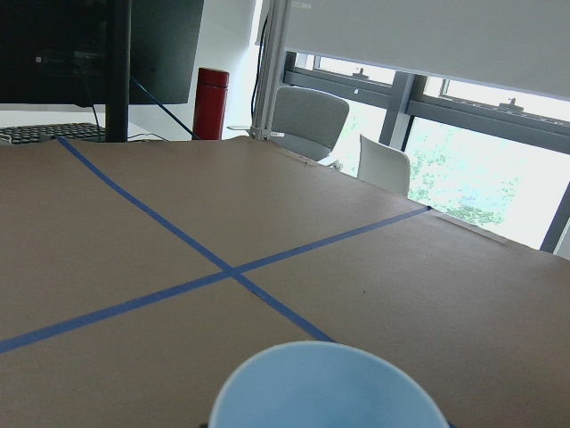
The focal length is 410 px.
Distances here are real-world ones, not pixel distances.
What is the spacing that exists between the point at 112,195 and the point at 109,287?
0.190 meters

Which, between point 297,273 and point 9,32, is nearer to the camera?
point 297,273

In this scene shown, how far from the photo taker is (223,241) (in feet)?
1.361

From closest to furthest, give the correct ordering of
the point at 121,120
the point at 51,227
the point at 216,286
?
the point at 216,286
the point at 51,227
the point at 121,120

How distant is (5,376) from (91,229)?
0.609ft

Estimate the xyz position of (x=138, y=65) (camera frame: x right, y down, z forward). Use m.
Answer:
(-0.294, -0.295, 0.824)

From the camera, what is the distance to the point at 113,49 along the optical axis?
681 mm

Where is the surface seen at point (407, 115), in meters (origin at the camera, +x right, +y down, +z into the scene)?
(0.650, -0.515, 2.184)

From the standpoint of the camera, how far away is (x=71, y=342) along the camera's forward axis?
25.0 cm

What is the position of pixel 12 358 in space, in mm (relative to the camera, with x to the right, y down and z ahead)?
(-154, 82, 231)

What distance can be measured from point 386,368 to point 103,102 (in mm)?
772

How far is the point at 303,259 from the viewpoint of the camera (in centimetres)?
41.0

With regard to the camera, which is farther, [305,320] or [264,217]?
[264,217]

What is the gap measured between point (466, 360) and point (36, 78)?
0.735 meters

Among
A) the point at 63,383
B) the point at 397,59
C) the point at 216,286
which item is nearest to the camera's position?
the point at 63,383

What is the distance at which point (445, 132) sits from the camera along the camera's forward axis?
2.095 meters

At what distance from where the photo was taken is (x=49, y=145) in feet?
1.946

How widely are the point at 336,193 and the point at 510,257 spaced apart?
253 millimetres

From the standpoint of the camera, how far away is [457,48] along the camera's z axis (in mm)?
1651

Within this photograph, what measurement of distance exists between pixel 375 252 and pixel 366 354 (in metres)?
0.279

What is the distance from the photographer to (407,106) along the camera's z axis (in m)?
2.159

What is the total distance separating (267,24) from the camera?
791 mm

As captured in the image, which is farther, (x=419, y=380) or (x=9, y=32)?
(x=9, y=32)
